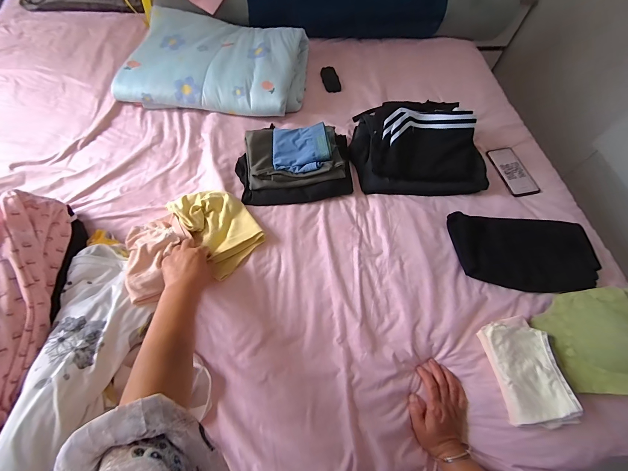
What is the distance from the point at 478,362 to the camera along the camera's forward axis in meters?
0.55

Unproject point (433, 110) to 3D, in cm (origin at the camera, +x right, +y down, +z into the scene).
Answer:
(30.6, -32.0, 71.5)

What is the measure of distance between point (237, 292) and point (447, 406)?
0.45 metres

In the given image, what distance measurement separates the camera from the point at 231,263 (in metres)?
0.60

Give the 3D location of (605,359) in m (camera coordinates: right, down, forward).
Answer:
(0.517, 0.220, 0.497)

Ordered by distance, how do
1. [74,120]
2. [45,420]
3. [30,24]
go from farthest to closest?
1. [30,24]
2. [74,120]
3. [45,420]

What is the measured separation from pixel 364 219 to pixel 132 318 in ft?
1.69

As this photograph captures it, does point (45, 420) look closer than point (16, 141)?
Yes

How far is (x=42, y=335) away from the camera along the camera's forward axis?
1.452 ft

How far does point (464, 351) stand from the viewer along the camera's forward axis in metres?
0.56

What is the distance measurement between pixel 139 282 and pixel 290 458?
1.304ft

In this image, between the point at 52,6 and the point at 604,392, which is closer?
the point at 604,392

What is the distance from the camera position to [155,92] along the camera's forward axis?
79.4 centimetres

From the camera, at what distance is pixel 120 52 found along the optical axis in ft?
3.19

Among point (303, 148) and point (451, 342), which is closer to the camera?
point (451, 342)

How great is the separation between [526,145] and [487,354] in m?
0.62

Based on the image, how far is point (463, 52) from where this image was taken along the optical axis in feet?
3.23

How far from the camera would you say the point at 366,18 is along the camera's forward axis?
3.504 ft

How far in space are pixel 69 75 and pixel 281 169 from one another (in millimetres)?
814

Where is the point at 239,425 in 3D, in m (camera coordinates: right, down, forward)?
(-0.125, 0.318, 0.470)

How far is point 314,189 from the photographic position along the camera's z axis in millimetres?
689

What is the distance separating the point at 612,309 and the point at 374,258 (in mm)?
444

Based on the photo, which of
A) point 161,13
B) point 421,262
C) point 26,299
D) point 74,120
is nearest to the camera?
point 26,299
